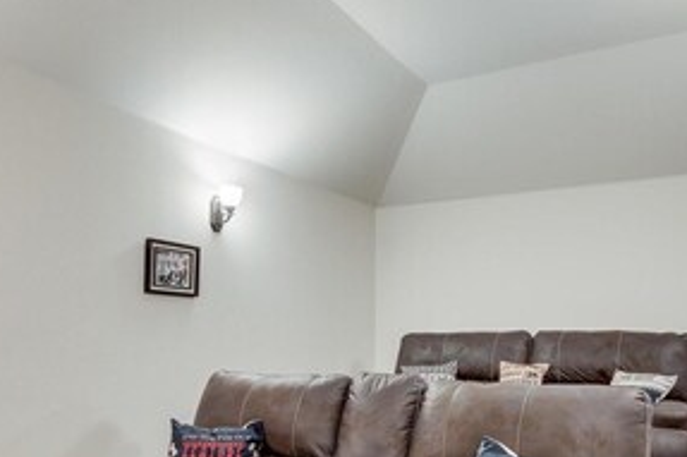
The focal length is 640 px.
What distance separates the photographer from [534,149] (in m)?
5.05

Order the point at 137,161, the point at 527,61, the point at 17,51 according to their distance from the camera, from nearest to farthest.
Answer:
1. the point at 17,51
2. the point at 137,161
3. the point at 527,61

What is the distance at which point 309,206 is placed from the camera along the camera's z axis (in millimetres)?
5188

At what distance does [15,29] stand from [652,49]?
3.53 metres

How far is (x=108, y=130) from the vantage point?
11.9 ft

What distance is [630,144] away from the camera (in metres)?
4.75

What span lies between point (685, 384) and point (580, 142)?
74.8 inches

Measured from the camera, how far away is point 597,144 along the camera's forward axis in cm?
484

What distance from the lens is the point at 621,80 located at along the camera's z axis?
173 inches

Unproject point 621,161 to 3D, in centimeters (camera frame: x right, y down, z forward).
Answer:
(207, -47, 488)

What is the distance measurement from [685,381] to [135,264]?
3.48 m

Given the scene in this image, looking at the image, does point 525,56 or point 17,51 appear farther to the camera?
point 525,56

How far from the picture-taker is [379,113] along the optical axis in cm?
487

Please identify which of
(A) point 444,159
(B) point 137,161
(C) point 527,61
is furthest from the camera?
(A) point 444,159

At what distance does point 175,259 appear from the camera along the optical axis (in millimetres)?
3895

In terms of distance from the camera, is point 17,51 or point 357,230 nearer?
point 17,51

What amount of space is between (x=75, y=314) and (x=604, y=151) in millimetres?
3783

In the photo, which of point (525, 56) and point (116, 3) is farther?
point (525, 56)

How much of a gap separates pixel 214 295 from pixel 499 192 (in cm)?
264

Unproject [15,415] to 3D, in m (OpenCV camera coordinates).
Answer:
(-1.52, 0.88, 2.94)

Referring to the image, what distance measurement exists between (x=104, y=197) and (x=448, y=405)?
7.23 ft

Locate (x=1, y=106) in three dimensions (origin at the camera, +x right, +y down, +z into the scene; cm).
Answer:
(-154, -52, 311)

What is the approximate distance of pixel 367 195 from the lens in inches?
228
